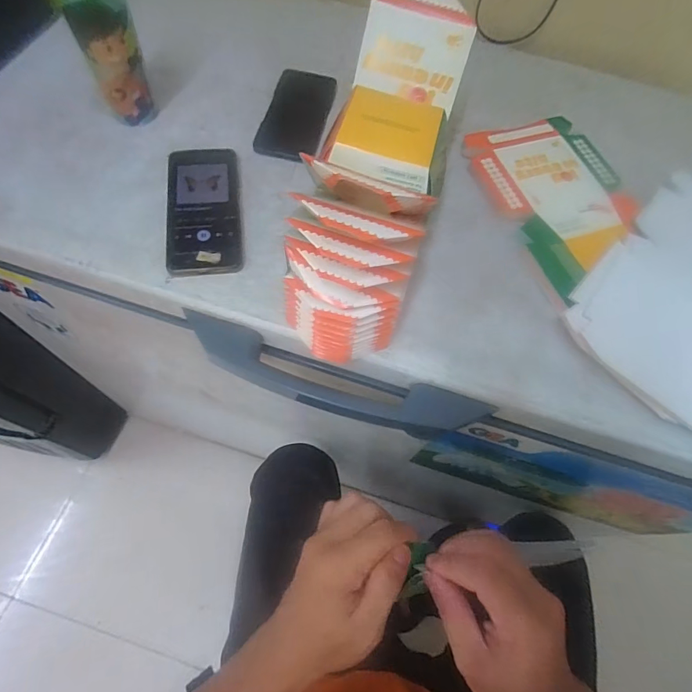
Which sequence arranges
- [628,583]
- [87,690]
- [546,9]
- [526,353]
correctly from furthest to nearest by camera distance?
[628,583], [87,690], [546,9], [526,353]

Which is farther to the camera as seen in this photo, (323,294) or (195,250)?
(195,250)

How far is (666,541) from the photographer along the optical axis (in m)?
1.52

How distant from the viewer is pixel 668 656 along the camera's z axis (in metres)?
1.42

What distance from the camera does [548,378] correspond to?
1.470ft

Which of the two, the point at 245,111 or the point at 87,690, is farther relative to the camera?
the point at 87,690

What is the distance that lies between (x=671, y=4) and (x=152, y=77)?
0.77 m

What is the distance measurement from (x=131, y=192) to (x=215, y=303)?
0.568ft

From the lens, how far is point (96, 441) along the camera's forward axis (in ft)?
3.52

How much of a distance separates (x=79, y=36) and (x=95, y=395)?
0.76m

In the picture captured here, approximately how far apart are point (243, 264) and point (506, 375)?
306mm

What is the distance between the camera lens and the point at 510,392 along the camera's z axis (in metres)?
0.45

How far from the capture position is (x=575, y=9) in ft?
2.27

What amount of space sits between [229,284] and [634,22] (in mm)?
772

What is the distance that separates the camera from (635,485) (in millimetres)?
523

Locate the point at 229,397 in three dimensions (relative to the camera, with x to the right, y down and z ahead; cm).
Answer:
(-20.1, 9.0, 74.4)

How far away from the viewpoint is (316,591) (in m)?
0.30

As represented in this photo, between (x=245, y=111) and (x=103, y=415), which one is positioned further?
(x=103, y=415)

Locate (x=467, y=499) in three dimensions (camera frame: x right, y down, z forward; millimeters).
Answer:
(298, 376, 1054)

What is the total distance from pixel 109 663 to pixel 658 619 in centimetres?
167.4

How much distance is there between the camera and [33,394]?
832 mm

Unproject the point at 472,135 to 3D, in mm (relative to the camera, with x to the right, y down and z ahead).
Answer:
(166, -276, 564)

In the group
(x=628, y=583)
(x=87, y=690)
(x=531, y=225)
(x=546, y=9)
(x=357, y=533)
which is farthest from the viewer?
(x=628, y=583)
